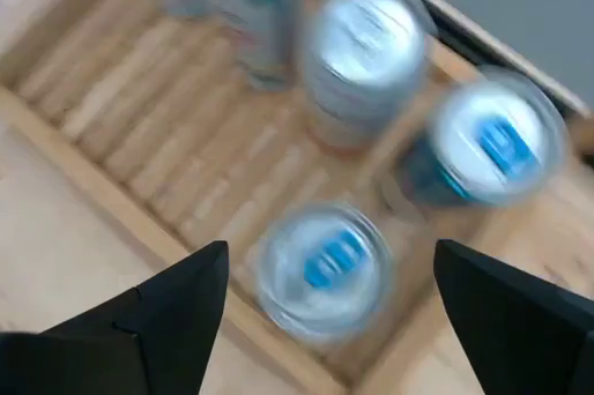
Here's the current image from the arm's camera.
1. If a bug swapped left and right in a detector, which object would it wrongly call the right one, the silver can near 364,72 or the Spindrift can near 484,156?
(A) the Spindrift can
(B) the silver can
(B) the silver can
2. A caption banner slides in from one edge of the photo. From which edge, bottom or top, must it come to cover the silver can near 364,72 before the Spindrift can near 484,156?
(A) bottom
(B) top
(B) top
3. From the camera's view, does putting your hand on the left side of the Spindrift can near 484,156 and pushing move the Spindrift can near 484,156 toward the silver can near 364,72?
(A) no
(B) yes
(A) no
